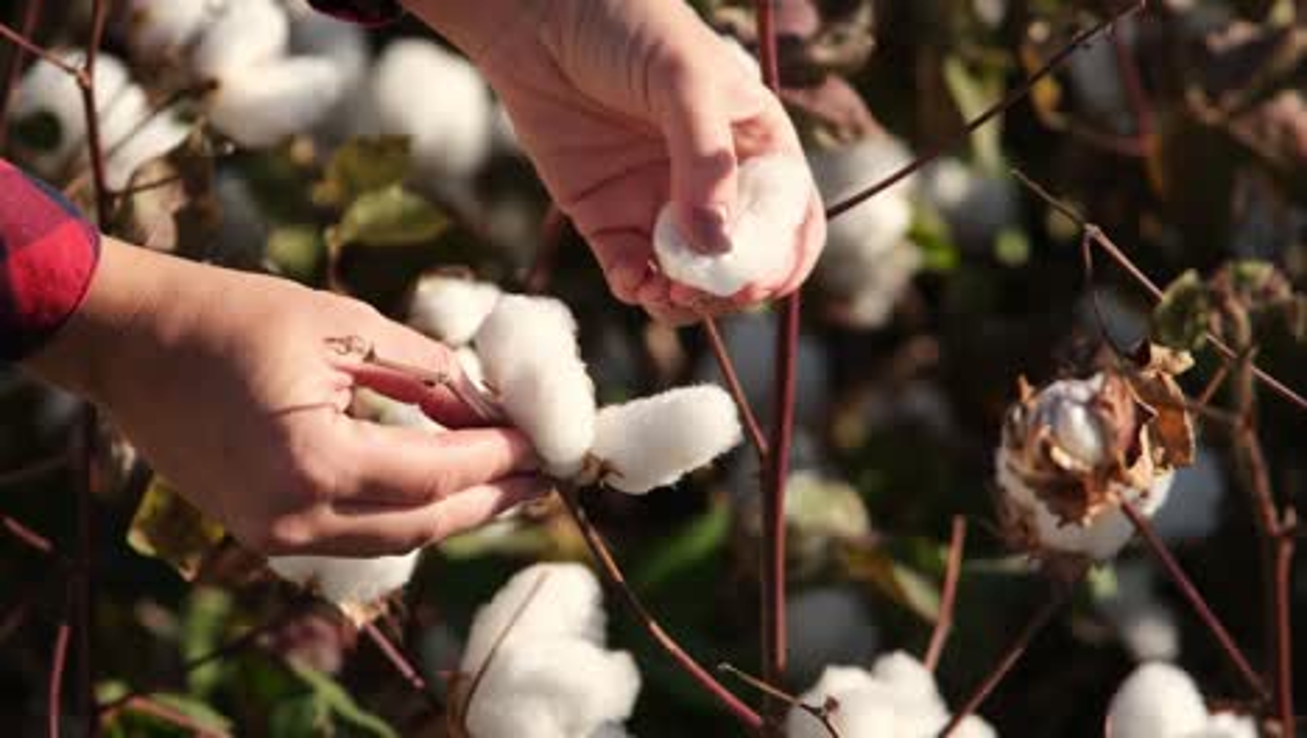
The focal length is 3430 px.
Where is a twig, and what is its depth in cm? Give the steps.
Location: (1193, 599)
Opposite edges: (1124, 501), (1266, 697)
Span in pixels = √((1266 - 1124)² + (697 - 501)²) = 242 px
Real span ≈ 7.4 cm
Distance from the camera = focal length × real span / span in pixels = 3430 × 7.4 / 242 = 104.9 cm
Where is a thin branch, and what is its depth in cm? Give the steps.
Location: (646, 616)
Opposite edges: (559, 487), (749, 728)
Span in pixels = √((749 - 559)² + (728 - 487)²) = 307 px
Real span ≈ 9.4 cm
Distance from the camera = focal length × real span / span in pixels = 3430 × 9.4 / 307 = 105.0 cm
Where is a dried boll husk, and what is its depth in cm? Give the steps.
Location: (1093, 457)
Opposite edges: (1012, 538), (1188, 362)
Span in pixels = √((1188 - 1012)² + (538 - 362)²) = 249 px
Real span ≈ 7.2 cm
Distance from the camera = focal length × real span / span in pixels = 3430 × 7.2 / 249 = 99.2 cm
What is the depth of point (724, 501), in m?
1.422
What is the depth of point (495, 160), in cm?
157.3
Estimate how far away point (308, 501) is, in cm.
97.9
